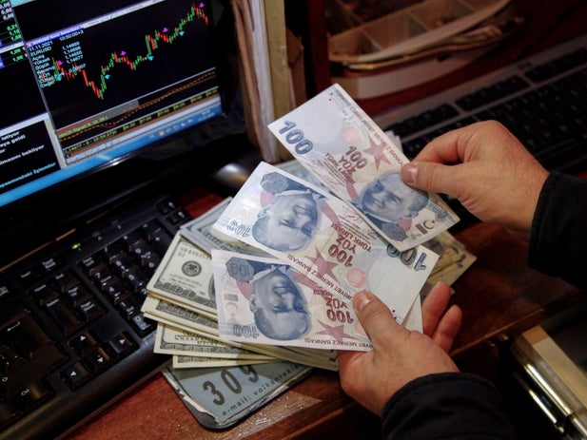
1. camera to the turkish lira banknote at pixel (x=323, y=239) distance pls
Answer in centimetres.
74.4 cm
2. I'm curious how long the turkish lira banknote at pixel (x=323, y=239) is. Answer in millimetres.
142 mm
